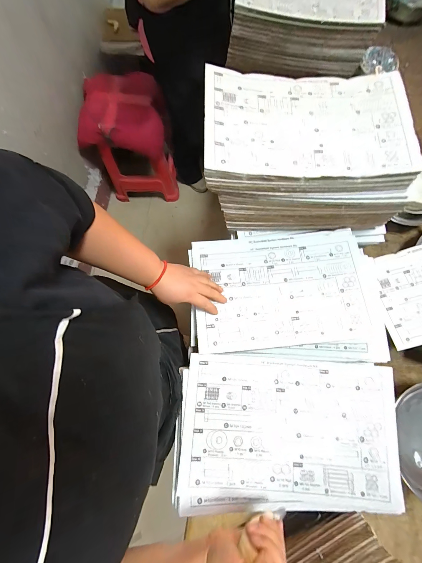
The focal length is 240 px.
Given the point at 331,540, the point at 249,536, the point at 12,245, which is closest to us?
the point at 12,245

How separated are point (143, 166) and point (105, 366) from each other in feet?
5.138

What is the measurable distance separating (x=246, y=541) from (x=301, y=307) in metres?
0.385

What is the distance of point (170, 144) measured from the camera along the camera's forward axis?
1358mm

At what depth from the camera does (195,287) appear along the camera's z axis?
46.6 centimetres

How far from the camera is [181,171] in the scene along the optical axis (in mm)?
1471

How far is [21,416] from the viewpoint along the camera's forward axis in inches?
5.99

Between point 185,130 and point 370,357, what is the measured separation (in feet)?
4.488

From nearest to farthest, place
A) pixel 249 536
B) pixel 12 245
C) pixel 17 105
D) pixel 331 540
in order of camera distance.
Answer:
1. pixel 12 245
2. pixel 249 536
3. pixel 331 540
4. pixel 17 105

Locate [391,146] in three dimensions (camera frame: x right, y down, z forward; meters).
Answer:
(0.339, -0.252, 0.429)

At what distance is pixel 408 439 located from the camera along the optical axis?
22.25 inches

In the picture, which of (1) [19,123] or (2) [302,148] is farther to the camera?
(1) [19,123]

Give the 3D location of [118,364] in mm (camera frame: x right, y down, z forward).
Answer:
(-84, 76, 217)

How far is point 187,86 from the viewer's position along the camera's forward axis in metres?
1.197

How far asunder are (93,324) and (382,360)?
578 millimetres

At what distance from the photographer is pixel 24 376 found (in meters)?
0.155

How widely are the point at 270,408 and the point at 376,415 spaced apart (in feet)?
0.658

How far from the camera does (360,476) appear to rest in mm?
413

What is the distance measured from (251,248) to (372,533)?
544 mm

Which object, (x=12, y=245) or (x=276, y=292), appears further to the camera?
(x=276, y=292)

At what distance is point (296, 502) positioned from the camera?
0.411m

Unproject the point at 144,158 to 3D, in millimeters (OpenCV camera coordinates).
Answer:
(-405, -754, 1466)
